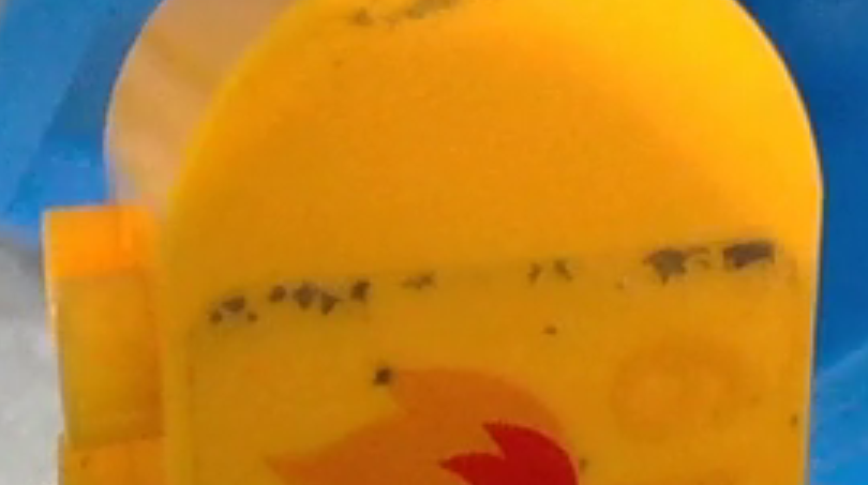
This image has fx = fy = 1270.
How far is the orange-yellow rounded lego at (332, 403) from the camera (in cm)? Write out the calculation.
Actual span: about 4.6 cm
Edges: (69, 403), (805, 403)
Span in pixels = 805 - 69 = 736 px
Depth = focal length * actual span / span in pixels = 1270 * 4.6 / 736 = 7.9 cm
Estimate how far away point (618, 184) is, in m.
0.07
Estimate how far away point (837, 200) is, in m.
0.22
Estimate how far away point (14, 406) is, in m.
0.23
